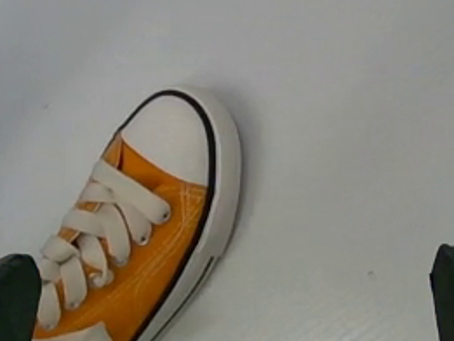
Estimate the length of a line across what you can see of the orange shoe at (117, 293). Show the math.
Physical size ≈ 7.7 cm
Edge pixels: (44, 247), (164, 324)
Apparent size = √((164 - 44)² + (324 - 247)²) = 143 px
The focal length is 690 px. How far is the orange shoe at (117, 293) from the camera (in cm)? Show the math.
Depth = focal length · physical size / apparent size = 690 · 7.7 / 143 = 37.2 cm
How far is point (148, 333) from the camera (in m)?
0.377
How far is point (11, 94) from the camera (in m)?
0.481
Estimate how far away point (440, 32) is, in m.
0.367
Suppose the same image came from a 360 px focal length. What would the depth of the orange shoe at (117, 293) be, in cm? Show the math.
Depth = focal length · physical size / apparent size = 360 · 7.7 / 143 = 19.4 cm
